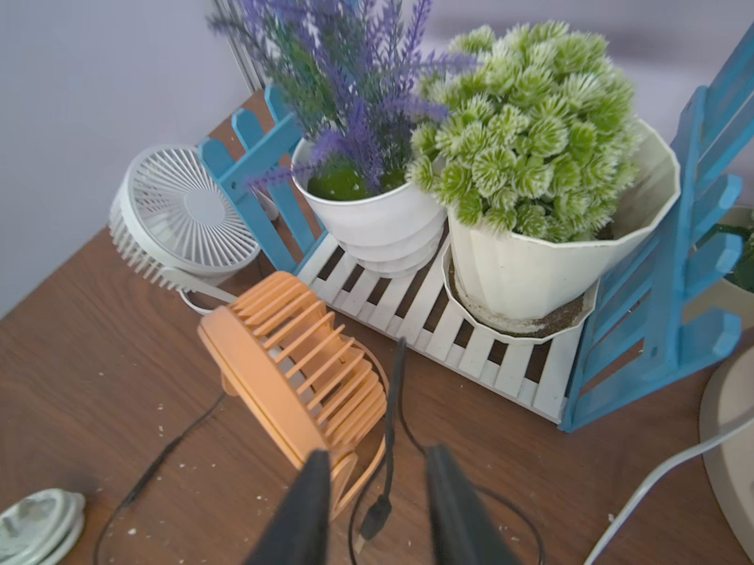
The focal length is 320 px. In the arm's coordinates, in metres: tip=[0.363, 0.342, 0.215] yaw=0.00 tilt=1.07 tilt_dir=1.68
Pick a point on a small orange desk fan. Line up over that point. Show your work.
Small orange desk fan: pixel (299, 371)
Going straight down, the gripper lands at: (407, 496)
Gap right in the picture ≈ -0.050 m
Gap up in the picture ≈ 0.052 m
Picture right, in the arm's axes = (cos(yaw), sin(yaw)) = (cos(0.00), sin(0.00)) = (1.000, 0.000)
Picture up, in the arm's axes = (-sin(yaw), cos(yaw)) = (0.000, 1.000)
Move = gap right * picture right + gap up * picture up = -0.050 * (1.000, 0.000) + 0.052 * (0.000, 1.000) = (-0.050, 0.052) m
Goal = tip + move = (0.363, 0.342) + (-0.050, 0.052) = (0.313, 0.394) m
Distance to move = sqrt((-0.050)^2 + 0.052^2) = 0.072 m
Lined up to begin with (within 0.02 m)? 0.072 >= 0.02, so no
